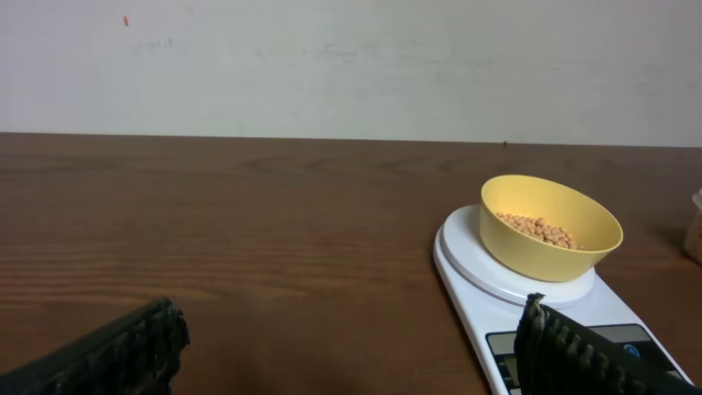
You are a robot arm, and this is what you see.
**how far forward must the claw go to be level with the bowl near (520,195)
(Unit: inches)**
10.2 inches.

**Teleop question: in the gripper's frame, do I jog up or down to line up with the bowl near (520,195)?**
Down.

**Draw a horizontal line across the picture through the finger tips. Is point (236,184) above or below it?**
Above.

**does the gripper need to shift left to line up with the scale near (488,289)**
No.

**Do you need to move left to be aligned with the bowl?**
No.

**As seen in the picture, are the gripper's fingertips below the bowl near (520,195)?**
Yes.

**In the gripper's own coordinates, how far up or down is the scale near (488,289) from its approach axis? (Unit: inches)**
5.0 inches down.

